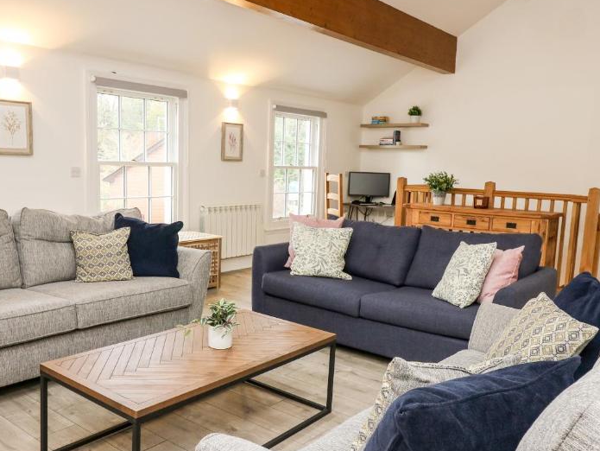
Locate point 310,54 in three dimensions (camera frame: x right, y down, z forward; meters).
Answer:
(0.11, -1.89, 6.36)

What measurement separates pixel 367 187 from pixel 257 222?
1929mm

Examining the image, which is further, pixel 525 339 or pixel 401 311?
pixel 401 311

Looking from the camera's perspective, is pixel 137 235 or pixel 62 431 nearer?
pixel 62 431

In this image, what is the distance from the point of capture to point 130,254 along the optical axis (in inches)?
151

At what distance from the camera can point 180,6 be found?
15.7ft

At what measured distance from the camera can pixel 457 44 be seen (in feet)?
24.2

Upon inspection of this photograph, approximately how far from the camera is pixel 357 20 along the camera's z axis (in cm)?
531

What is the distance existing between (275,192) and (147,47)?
262 cm

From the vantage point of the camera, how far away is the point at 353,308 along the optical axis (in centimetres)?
375

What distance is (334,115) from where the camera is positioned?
783 cm

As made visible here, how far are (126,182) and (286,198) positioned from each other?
2435mm

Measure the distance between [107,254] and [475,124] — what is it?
206 inches

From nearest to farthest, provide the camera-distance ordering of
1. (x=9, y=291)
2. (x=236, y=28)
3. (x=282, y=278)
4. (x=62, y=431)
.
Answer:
(x=62, y=431) → (x=9, y=291) → (x=282, y=278) → (x=236, y=28)

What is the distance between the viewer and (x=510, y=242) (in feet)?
12.4

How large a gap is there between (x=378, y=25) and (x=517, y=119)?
7.90 feet

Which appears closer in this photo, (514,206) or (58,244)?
(58,244)

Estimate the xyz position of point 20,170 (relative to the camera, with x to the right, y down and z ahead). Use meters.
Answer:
(-2.30, -0.45, 4.53)

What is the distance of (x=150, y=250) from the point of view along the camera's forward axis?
385 centimetres

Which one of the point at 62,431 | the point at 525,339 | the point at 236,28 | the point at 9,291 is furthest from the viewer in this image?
the point at 236,28

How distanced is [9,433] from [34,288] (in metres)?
1.11

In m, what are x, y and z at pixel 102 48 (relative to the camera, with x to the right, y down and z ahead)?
(-1.73, -1.54, 4.88)

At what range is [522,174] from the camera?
706cm
